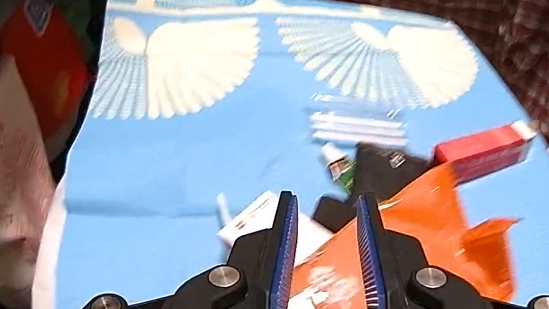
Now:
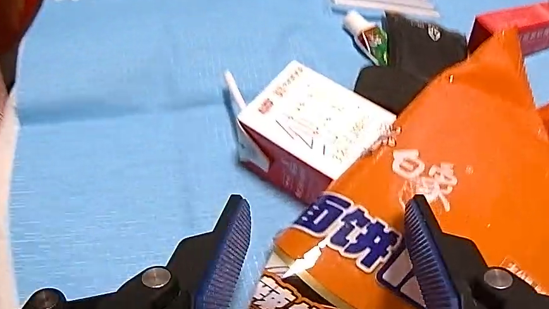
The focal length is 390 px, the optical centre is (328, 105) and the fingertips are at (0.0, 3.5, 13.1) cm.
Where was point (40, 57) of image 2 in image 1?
[82, 163]
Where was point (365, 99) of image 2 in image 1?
[317, 224]
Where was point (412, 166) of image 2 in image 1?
[322, 279]
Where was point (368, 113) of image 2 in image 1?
[312, 237]
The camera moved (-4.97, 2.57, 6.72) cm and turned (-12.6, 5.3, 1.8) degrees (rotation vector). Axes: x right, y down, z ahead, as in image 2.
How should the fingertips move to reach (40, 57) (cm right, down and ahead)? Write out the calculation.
Match in image 1: (82, 163)
Lens distortion: too large to triangulate
Depth ≈ 18.1 cm
Right of the camera ≈ -16.9 cm
Down from the camera ≈ -2.8 cm
From the fingertips = (right, down, depth) - fingertips = (-16.9, -2.8, 18.1) - (0.0, 3.5, 13.1) = (-16.9, -6.3, 5.0) cm
Would the fingertips close on that exact spot? no
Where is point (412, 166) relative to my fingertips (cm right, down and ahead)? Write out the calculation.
Match in image 1: (322, 279)
Lens distortion: large, but it mostly cancels out here
Without the rotation = (322, 279) rotated by (12.6, -5.3, -1.8) degrees = (291, 185)
Parallax in x = 291 - 412 = -121 px
Pixels from centre = 291 - 328 = -37 px
Depth = (focal length · move right - pixels from centre · move ahead) / parallax = (390 · (-4.97) - (-37) · 6.72) / (-121) = (-1938.3 - (-248.64)) / (-121) = -1689.66 / (-121) = 14.0 cm
Right of the camera = (x - centre x) · depth / focal length = (412 - 328) · 14.0 / 390 = 3.0 cm
Down from the camera = (y - centre y) · depth / focal length = (166 - 105) · 14.0 / 390 = 2.2 cm
From the fingertips = (right, down, depth) - fingertips = (3.0, 2.2, 14.0) - (0.0, 3.5, 13.1) = (3.0, -1.3, 0.9) cm
Would the fingertips close on that exact spot? maybe
